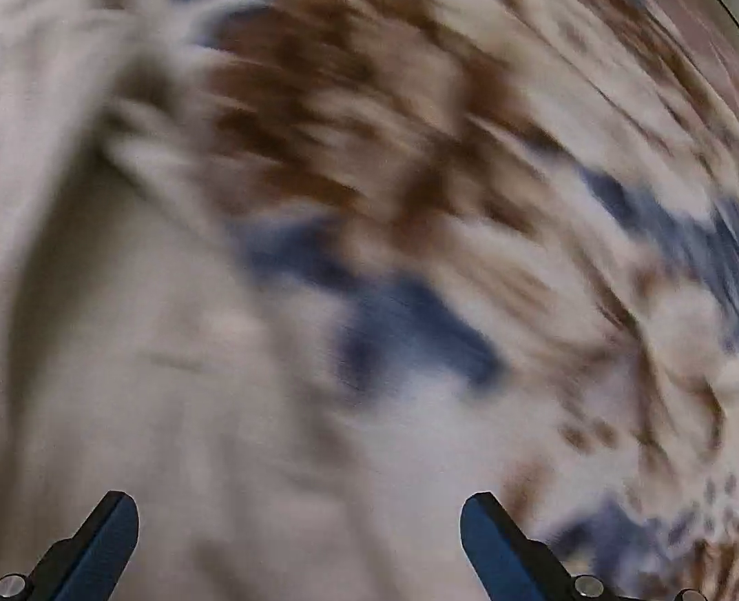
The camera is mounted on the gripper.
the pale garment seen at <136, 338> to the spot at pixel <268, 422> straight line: 7.1 centimetres
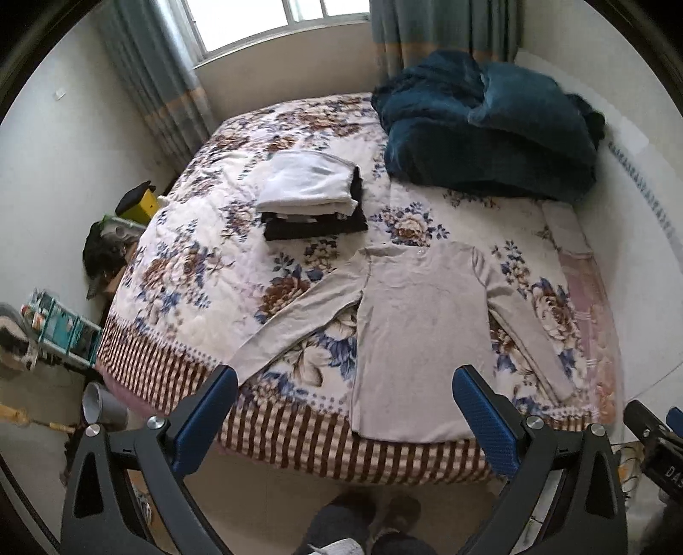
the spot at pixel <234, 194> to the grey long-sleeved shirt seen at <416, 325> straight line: 77.4 centimetres
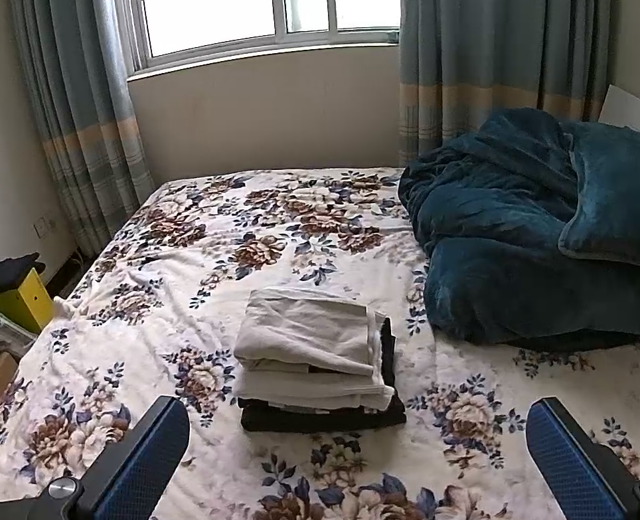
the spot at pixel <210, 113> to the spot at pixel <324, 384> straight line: 148.8 centimetres
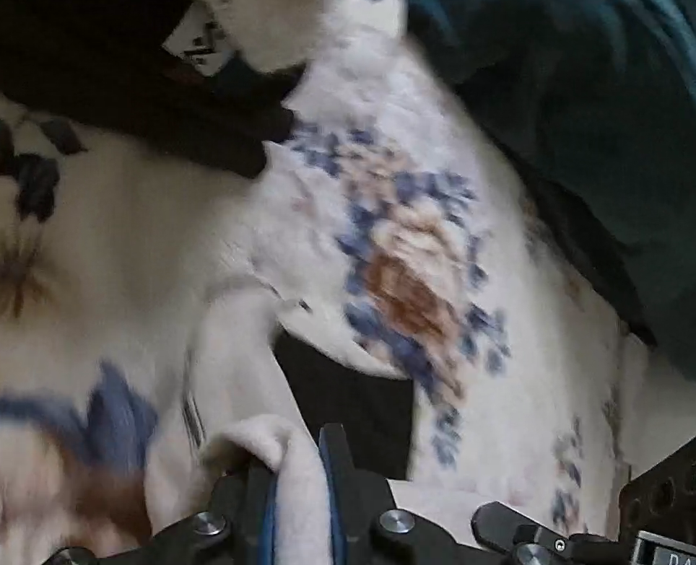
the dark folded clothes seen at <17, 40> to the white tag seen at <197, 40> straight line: 7.7 centimetres
